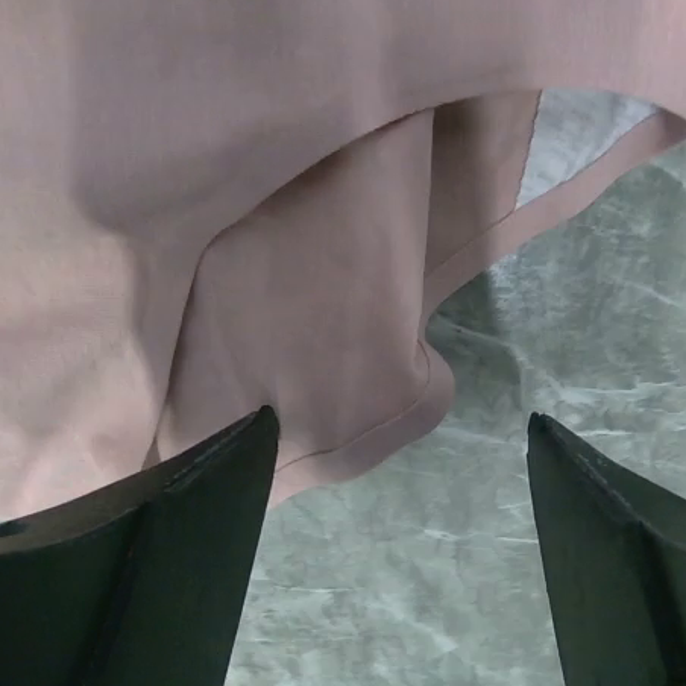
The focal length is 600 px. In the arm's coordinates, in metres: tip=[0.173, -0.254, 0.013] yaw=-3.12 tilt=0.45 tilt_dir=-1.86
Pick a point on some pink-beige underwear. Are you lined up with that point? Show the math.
Pink-beige underwear: at (217, 198)
Going straight down, the gripper lands at: (399, 424)
Error right in the image ≈ -0.036 m
Error up in the image ≈ 0.057 m
Image right, in the arm's axes = (cos(yaw), sin(yaw)) = (cos(-3.12), sin(-3.12)) = (-1.000, -0.022)
Image up, in the arm's axes = (-sin(yaw), cos(yaw)) = (0.022, -1.000)
Move = error right * image right + error up * image up = -0.036 * (-1.000, -0.022) + 0.057 * (0.022, -1.000) = (0.037, -0.056) m
Target = tip + move = (0.173, -0.254) + (0.037, -0.056) = (0.210, -0.310) m
Distance to move = sqrt(0.037^2 + (-0.056)^2) = 0.067 m
Lined up (within 0.02 m)? 0.067 >= 0.02, so no
